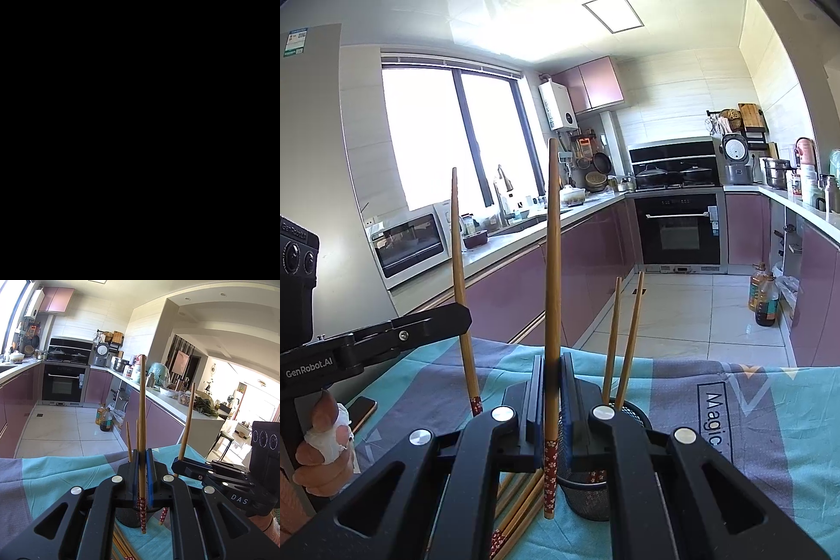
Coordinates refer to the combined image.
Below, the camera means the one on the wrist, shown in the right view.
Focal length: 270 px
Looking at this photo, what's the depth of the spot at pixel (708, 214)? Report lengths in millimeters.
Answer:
1960 millimeters
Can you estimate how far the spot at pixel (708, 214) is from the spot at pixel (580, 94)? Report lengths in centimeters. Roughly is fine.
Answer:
178 centimeters
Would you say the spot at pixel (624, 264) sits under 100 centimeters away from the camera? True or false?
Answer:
false
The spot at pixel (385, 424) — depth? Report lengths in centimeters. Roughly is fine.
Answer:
32 centimeters
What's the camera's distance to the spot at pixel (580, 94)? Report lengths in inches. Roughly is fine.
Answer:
91 inches
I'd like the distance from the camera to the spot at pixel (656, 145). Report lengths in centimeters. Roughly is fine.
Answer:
234 centimeters
